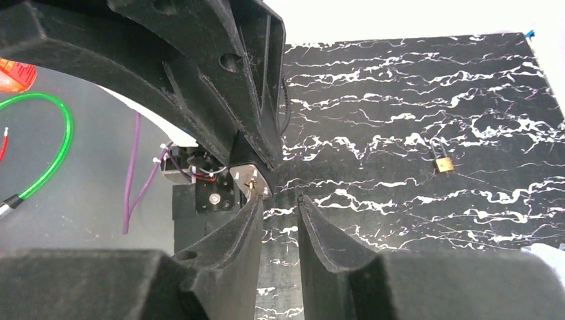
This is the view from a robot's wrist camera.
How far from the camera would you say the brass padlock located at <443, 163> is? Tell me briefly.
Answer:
The camera is 56.5 cm from the brass padlock located at <443, 163>.
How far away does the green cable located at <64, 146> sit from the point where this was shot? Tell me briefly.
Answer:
It's 54.7 cm away.
